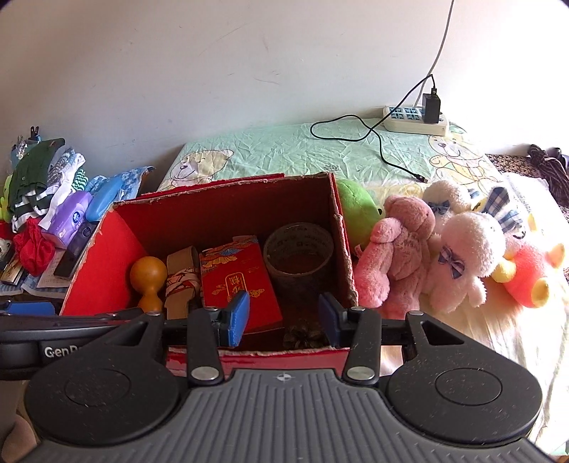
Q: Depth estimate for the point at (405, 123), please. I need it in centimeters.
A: About 54.3 cm.
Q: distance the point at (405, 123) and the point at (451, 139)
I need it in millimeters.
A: I get 125 mm.
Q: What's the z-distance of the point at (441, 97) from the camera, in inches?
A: 22.1 in from the camera.
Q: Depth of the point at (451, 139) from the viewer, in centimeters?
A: It's about 52.3 cm away.
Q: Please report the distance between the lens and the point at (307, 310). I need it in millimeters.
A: Estimated at 303 mm.
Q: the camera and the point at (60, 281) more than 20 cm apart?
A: yes
